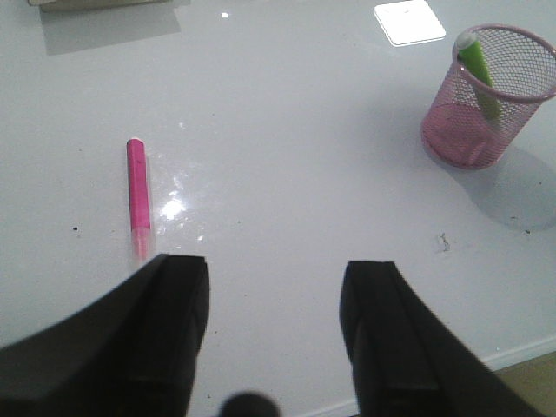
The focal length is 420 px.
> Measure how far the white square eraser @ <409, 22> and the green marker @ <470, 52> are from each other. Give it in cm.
18.1 cm
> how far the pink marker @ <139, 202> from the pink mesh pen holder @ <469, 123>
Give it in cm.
29.3 cm
